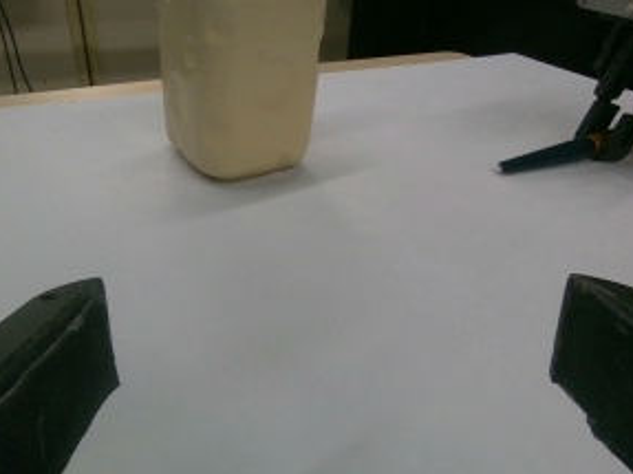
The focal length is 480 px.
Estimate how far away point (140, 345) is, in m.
0.195
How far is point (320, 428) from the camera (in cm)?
17.2
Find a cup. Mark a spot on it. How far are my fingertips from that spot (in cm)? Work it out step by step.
Where the fingertips would meet: at (325, 296), depth ≈ 11.4 cm
Cup: at (243, 84), depth ≈ 26.8 cm
Forward = object depth - fingertip depth = 26.8 - 11.4 = 15.4 cm
Right of the fingertips ≈ -3.3 cm
Down from the fingertips ≈ -10.8 cm
Straight-line distance = sqrt(forward^2 + right^2 + down^2) = sqrt(15.4^2 + (-3.3)^2 + (-10.8)^2) = 19.1 cm
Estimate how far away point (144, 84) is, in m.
0.505
